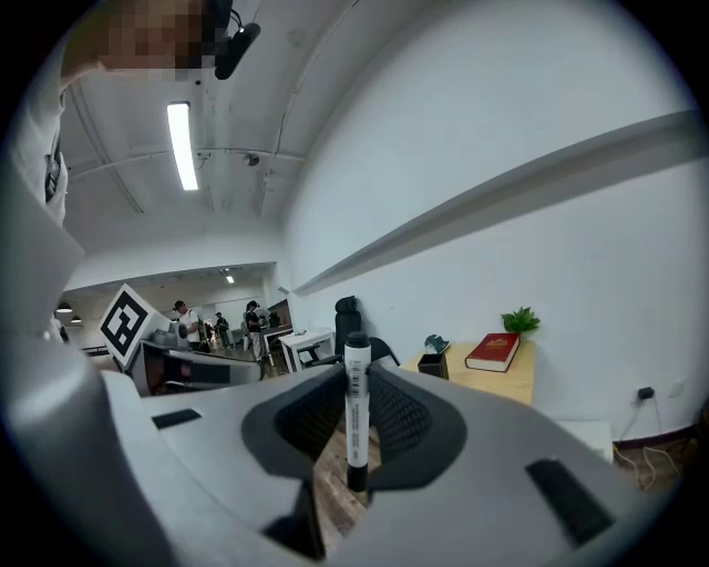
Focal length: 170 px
Input: Do you see a white-barrelled marker anywhere? Reply YES or NO.
Output: YES
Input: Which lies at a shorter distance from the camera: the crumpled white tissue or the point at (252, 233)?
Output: Crumpled white tissue not found
